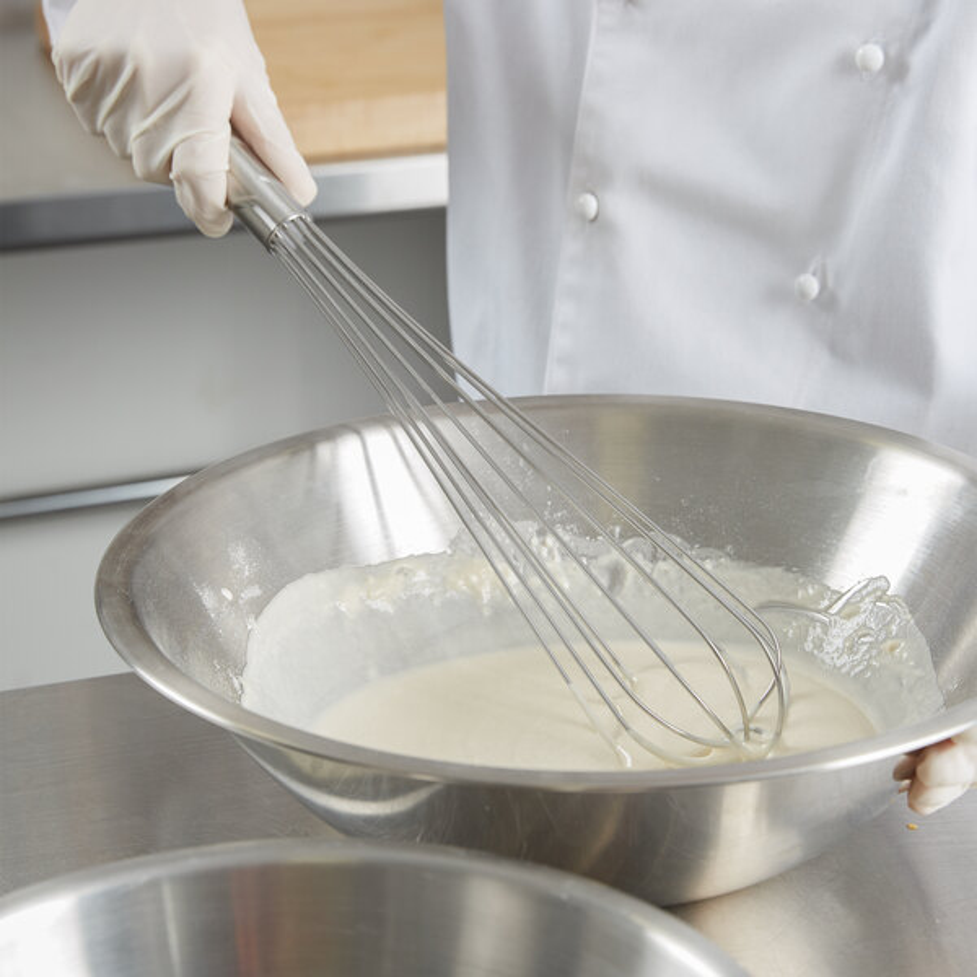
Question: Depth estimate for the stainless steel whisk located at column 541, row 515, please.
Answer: 0.871 meters

